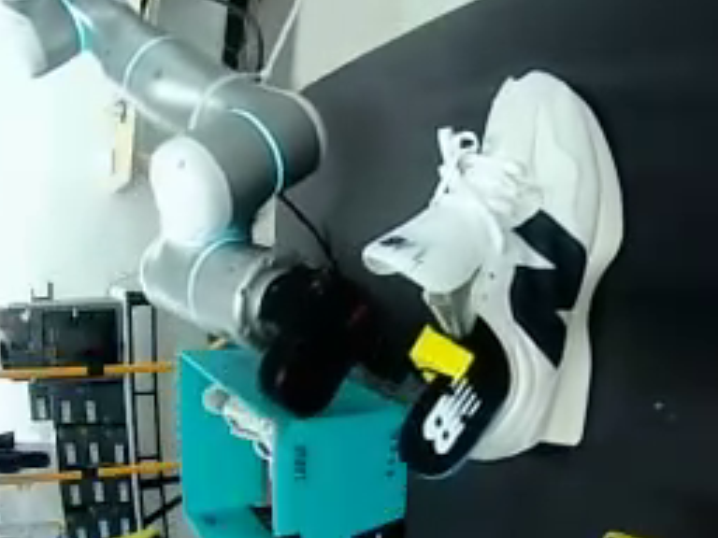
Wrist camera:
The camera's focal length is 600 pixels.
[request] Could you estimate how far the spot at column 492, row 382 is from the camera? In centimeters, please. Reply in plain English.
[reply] The estimated depth of the spot at column 492, row 382 from the camera is 38.9 cm.
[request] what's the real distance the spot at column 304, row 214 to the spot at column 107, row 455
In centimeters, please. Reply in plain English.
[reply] The spot at column 304, row 214 and the spot at column 107, row 455 are 247.4 cm apart.
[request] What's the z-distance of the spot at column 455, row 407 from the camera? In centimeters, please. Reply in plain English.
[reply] The distance from the camera to the spot at column 455, row 407 is 39.1 cm.
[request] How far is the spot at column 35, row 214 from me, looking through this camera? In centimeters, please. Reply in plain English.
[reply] The z-distance from the camera to the spot at column 35, row 214 is 288.7 cm.
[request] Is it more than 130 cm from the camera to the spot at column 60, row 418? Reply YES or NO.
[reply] YES.
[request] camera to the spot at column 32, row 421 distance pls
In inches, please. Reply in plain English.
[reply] In this image, the depth of the spot at column 32, row 421 is roughly 109.9 in.
